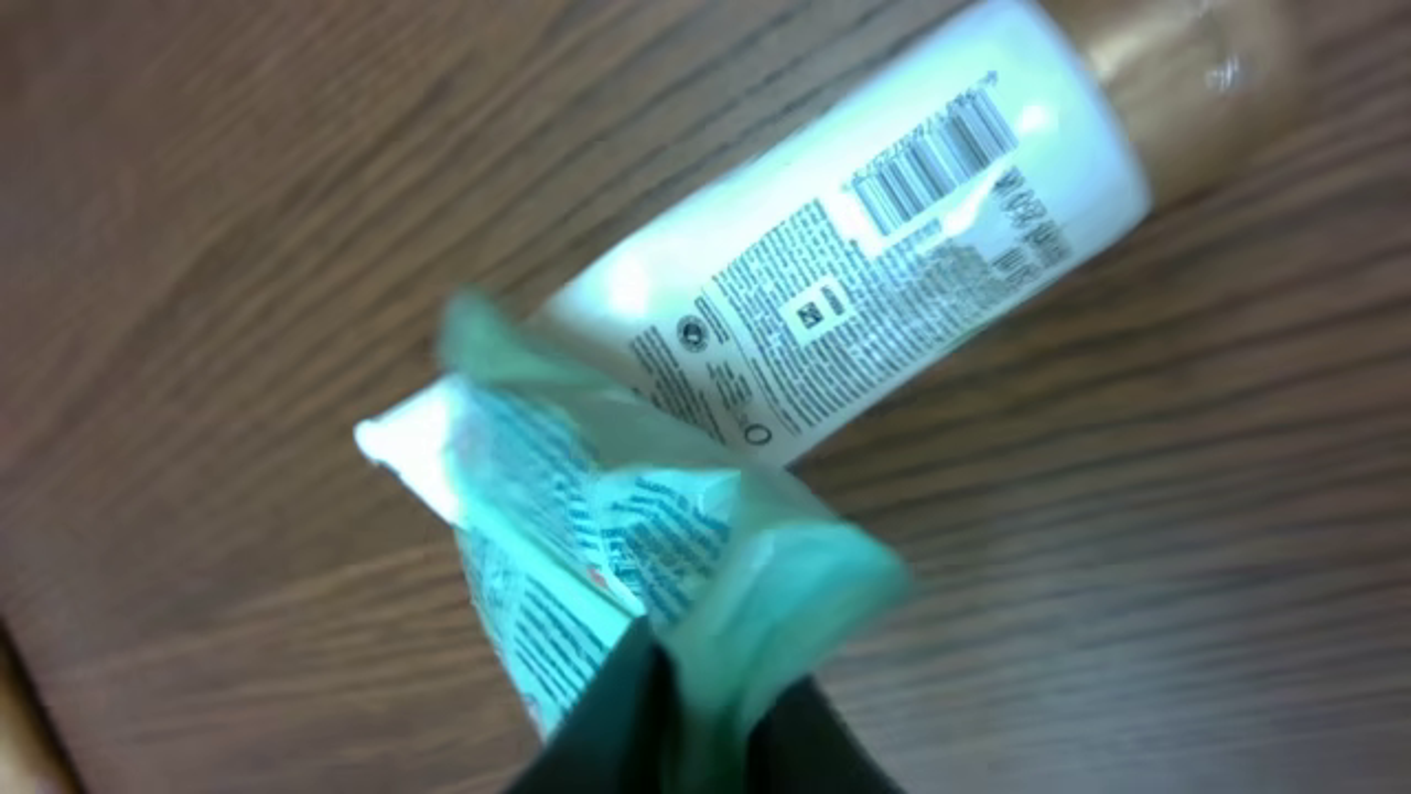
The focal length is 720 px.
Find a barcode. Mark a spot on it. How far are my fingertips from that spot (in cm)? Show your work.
Where the fingertips would meet: pixel (697, 656), depth ≈ 9.5 cm
Barcode: pixel (962, 140), depth ≈ 11.5 cm
Forward = object depth - fingertip depth = 11.5 - 9.5 = 2.0 cm
Right of the fingertips ≈ 4.3 cm
Down from the fingertips ≈ -7.6 cm
Distance = sqrt(forward^2 + right^2 + down^2) = sqrt(2.0^2 + 4.3^2 + (-7.6)^2) = 9.0 cm
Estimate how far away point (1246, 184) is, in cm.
14.3
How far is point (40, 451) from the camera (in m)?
0.294
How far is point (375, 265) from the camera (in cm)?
21.6
